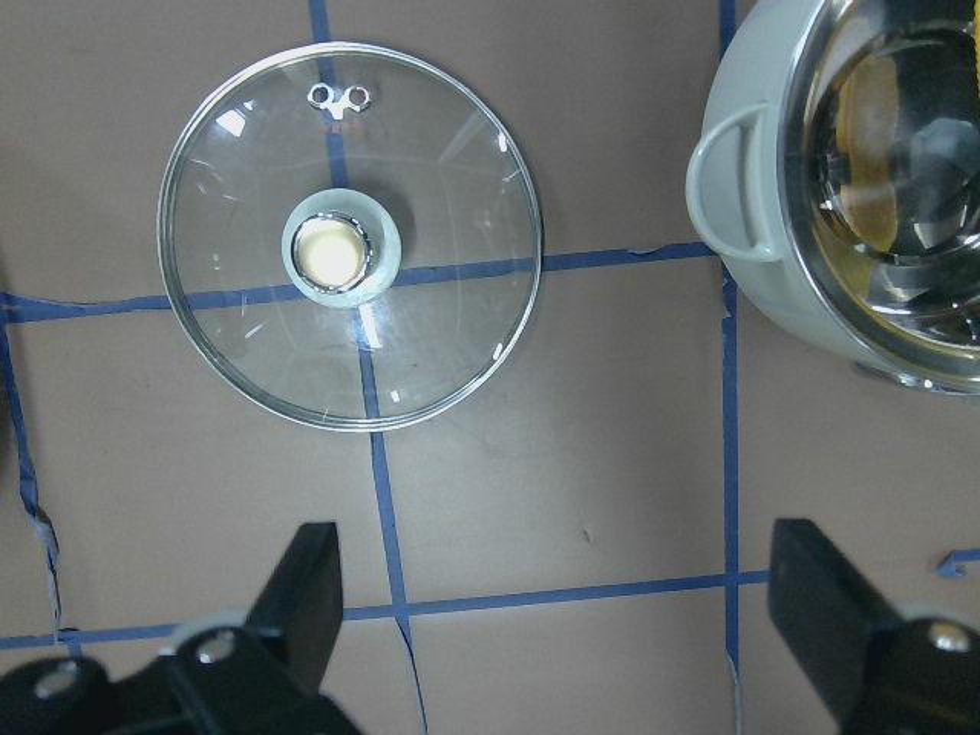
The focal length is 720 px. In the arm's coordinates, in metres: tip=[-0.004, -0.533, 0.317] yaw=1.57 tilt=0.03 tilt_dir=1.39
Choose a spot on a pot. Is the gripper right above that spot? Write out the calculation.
Pot: at (835, 167)
Spot straight below the gripper: (517, 325)
Offset right in the picture ≈ 0.180 m
Offset up in the picture ≈ 0.093 m
Picture right, in the arm's axes = (cos(yaw), sin(yaw)) = (cos(1.57), sin(1.57)) = (0.001, 1.000)
Picture up, in the arm's axes = (-sin(yaw), cos(yaw)) = (-1.000, 0.001)
Move = offset right × picture right + offset up × picture up = 0.180 × (0.001, 1.000) + 0.093 × (-1.000, 0.001) = (-0.093, 0.180) m
Target = tip + move = (-0.004, -0.533) + (-0.093, 0.180) = (-0.097, -0.353) m
Length of the move = √((-0.093)² + 0.180²) = 0.203 m
Lined up (within 0.02 m)? 0.203 ≥ 0.02, so no
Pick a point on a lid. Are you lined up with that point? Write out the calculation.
Lid: at (348, 221)
Spot straight below the gripper: (517, 325)
Offset right in the picture ≈ -0.093 m
Offset up in the picture ≈ 0.067 m
Picture right, in the arm's axes = (cos(yaw), sin(yaw)) = (cos(1.57), sin(1.57)) = (0.001, 1.000)
Picture up, in the arm's axes = (-sin(yaw), cos(yaw)) = (-1.000, 0.001)
Move = offset right × picture right + offset up × picture up = -0.093 × (0.001, 1.000) + 0.067 × (-1.000, 0.001) = (-0.067, -0.093) m
Target = tip + move = (-0.004, -0.533) + (-0.067, -0.093) = (-0.071, -0.626) m
Length of the move = √((-0.067)² + (-0.093)²) = 0.115 m
Lined up (within 0.02 m)? 0.115 ≥ 0.02, so no
